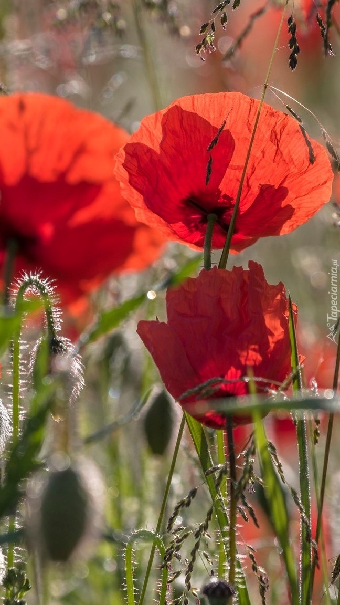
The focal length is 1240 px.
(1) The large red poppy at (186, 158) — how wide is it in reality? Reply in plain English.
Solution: I'd put it at 7.3 cm.
